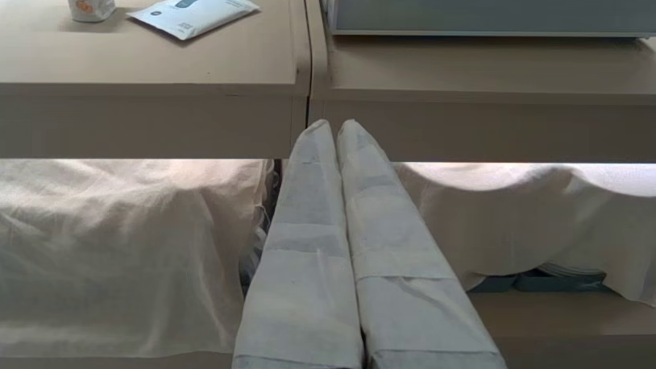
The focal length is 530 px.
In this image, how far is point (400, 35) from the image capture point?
595mm

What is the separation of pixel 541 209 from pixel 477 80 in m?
0.37

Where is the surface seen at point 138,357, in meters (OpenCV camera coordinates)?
(-0.309, 0.280, 0.835)

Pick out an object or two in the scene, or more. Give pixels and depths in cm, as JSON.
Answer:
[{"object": "tabletop", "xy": [14, 50], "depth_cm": 51.1}]

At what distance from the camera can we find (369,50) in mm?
567

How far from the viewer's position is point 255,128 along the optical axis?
54.0 cm

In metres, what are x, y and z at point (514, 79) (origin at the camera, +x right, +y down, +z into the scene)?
(0.189, -0.108, 0.549)

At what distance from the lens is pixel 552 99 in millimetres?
542

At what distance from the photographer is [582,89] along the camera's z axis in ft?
1.79

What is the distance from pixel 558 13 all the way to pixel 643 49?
0.12 meters

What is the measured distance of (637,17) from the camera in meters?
0.59

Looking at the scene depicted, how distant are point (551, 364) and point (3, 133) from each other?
0.95 m

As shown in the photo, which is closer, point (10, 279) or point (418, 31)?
point (418, 31)

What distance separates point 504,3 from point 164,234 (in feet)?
1.82

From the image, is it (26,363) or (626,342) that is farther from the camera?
(626,342)

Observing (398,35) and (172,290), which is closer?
(398,35)

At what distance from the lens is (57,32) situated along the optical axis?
0.54 meters

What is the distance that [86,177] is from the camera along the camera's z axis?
2.648 feet
